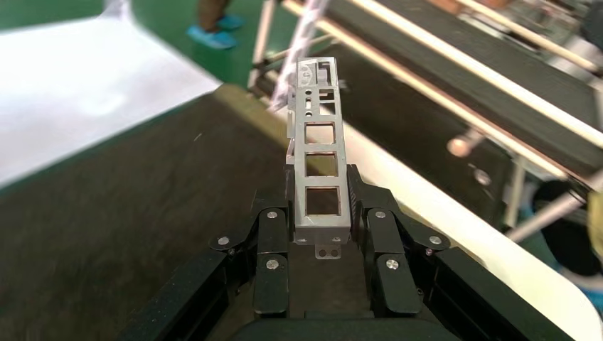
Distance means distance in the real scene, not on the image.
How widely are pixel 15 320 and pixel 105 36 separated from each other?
1.921 feet

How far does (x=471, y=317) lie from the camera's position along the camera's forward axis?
0.089 m

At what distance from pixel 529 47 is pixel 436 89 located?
0.870 m

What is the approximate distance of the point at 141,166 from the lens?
0.340 meters

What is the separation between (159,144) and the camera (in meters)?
0.366

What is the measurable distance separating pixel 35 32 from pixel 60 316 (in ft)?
1.923

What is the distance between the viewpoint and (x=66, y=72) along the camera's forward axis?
0.543m

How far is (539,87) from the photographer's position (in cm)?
106.0

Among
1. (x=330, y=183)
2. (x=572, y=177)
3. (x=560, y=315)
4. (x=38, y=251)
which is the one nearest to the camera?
(x=330, y=183)

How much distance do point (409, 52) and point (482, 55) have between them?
1.433ft

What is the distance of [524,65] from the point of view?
117.1 centimetres

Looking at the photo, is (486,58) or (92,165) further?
(486,58)

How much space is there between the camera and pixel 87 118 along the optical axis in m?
0.507

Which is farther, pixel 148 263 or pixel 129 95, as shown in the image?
pixel 129 95

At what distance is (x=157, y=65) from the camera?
62.8cm

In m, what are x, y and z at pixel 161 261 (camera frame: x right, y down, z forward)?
(-0.130, 0.080, 0.284)

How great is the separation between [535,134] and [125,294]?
0.965m

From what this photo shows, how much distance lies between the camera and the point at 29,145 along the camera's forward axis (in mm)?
444

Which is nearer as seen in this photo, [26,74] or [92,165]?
[92,165]

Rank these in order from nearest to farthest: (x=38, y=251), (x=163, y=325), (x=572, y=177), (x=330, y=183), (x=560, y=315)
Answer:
1. (x=163, y=325)
2. (x=330, y=183)
3. (x=38, y=251)
4. (x=560, y=315)
5. (x=572, y=177)

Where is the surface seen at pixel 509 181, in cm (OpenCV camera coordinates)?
(93.7, 3.3, 138.7)

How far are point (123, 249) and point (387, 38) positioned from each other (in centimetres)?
83.9

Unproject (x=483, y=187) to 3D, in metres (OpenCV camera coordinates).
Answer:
(0.785, 0.056, 1.328)
